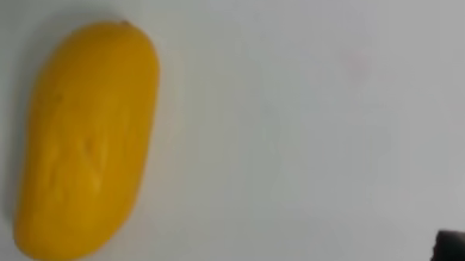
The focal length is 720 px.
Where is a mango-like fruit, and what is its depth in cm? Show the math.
Position in the image: (93, 97)
Edge pixels: (68, 259), (105, 21)
Span in pixels = √((105 − 68)² + (259 − 21)²) = 241 px
Real span ≈ 9.9 cm
Distance = focal length × real span / span in pixels = 720 × 9.9 / 241 = 29.6 cm
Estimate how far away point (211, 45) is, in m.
0.324
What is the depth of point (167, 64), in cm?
32.5
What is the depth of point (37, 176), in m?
0.291
